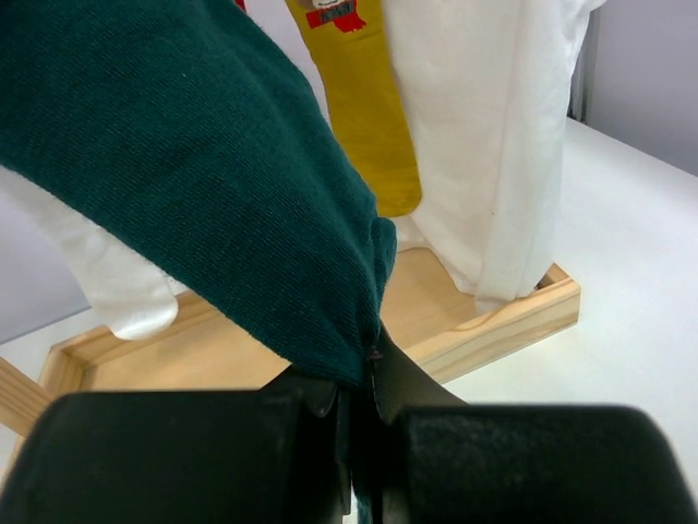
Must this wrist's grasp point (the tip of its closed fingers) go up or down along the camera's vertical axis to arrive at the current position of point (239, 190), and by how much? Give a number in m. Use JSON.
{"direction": "up", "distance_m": 0.033}

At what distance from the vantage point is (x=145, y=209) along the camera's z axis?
81 mm

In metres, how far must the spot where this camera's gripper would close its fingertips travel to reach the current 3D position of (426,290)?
0.356

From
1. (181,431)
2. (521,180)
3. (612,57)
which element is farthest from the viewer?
(612,57)

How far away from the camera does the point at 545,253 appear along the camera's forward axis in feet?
1.163

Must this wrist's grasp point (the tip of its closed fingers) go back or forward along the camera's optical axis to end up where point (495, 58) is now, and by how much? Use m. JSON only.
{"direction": "forward", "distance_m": 0.132}

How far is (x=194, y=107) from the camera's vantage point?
0.082 meters

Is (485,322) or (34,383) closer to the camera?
(485,322)

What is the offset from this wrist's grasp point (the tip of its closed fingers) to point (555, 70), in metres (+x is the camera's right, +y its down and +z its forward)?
(0.118, -0.133, 0.101)

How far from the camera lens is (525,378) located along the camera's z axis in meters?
0.389

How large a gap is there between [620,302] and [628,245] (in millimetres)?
89

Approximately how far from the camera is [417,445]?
3.2 cm

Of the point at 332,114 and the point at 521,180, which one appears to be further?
the point at 332,114

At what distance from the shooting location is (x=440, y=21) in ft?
1.006

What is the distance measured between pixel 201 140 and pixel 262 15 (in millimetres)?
537

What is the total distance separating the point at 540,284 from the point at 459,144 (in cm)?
15.7

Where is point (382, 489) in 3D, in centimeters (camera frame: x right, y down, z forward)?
(0.4, 3.3, 6.2)

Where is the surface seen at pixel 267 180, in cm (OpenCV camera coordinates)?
(-1.8, -1.7, 8.7)

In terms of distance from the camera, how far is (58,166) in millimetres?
79

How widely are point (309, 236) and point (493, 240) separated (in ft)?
0.917

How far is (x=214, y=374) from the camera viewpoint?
48.7 centimetres

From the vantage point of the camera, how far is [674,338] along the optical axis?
0.376 m

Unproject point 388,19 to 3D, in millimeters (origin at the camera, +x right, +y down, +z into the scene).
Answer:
(28, -202, 351)

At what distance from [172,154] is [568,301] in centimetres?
39.2

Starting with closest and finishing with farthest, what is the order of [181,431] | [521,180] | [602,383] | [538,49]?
1. [181,431]
2. [538,49]
3. [521,180]
4. [602,383]

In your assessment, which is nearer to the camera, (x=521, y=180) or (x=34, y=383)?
(x=521, y=180)

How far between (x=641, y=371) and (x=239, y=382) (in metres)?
0.391
